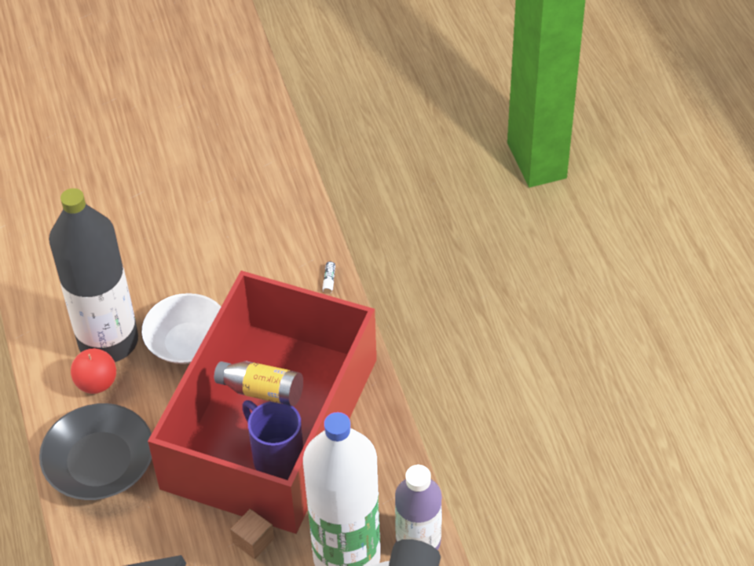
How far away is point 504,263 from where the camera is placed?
3420mm

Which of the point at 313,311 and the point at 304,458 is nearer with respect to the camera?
the point at 304,458

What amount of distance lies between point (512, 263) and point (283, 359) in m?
1.164

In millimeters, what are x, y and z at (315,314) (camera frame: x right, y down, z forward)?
(-86, 44, 2298)

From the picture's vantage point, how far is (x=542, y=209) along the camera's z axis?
3.509 m

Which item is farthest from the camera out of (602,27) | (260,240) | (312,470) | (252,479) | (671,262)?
(602,27)

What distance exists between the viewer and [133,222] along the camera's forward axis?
251.0 centimetres

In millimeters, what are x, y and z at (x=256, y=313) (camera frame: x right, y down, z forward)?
(-172, 43, 2350)

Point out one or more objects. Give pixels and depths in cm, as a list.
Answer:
- bottle (342,496): 194.9 cm

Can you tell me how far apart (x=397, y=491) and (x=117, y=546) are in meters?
0.387

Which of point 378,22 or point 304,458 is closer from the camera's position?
point 304,458

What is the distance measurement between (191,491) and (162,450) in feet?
0.300

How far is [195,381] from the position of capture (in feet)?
7.277

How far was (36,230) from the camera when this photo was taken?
2.505 m

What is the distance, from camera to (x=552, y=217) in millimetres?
3495

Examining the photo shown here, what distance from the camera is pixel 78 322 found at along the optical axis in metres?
2.282

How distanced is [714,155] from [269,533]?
180.1 cm

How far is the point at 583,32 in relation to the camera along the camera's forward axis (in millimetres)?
3843
